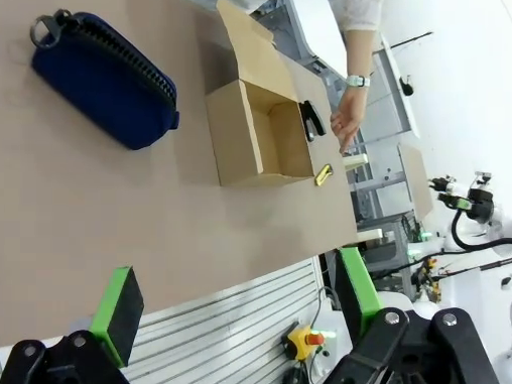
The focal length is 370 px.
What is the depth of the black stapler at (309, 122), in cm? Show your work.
Physical span ≈ 11.5 cm
Opposite edges: (301, 102), (316, 136)
Span in pixels = sqrt((316 - 301)^2 + (136 - 102)^2) = 37 px
Depth = focal length * physical span / span in pixels = 370 * 11.5 / 37 = 115.0 cm
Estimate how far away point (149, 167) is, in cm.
54.4
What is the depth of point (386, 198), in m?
3.951
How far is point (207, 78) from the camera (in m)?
0.724
